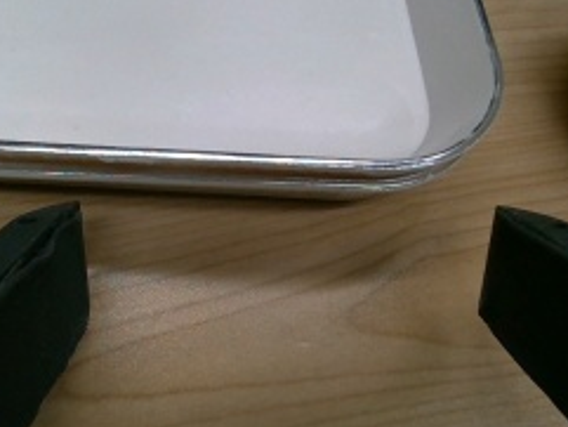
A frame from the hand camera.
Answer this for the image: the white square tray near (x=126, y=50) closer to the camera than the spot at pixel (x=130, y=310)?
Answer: no
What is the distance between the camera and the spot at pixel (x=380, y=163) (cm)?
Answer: about 9.7 cm
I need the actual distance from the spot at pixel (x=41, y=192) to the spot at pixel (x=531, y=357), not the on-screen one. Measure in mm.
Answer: about 99 mm
